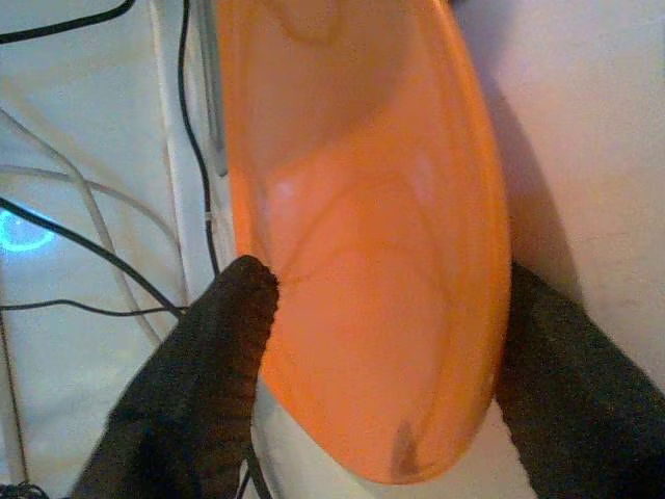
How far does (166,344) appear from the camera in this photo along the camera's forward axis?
71 millimetres

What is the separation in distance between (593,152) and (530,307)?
0.030m

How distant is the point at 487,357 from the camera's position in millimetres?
79

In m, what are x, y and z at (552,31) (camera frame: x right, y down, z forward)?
(0.040, -0.042, 0.077)

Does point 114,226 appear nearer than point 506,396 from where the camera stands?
No

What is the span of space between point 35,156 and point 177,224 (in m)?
0.135

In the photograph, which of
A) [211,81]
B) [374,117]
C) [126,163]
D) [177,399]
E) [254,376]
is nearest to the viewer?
[177,399]

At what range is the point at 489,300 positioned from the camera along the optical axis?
0.078 meters

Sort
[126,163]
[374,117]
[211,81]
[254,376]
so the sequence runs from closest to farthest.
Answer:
[254,376] → [374,117] → [211,81] → [126,163]

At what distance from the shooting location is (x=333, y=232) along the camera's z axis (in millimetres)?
161

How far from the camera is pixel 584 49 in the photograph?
0.073m

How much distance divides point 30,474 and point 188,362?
1.501 feet

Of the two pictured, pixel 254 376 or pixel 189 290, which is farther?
pixel 189 290

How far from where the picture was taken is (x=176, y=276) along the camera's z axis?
17.11 inches

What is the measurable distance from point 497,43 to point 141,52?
43.0 cm

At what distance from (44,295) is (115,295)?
0.059 metres

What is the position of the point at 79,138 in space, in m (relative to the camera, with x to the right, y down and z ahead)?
(-0.244, -0.111, 0.392)

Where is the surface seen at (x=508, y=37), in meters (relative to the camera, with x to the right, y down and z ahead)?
(0.034, -0.044, 0.083)

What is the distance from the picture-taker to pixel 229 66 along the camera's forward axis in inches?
9.28

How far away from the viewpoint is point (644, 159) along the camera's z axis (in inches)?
2.66

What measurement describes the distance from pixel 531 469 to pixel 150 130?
0.446 metres

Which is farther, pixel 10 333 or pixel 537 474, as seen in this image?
pixel 10 333

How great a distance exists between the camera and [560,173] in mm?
80
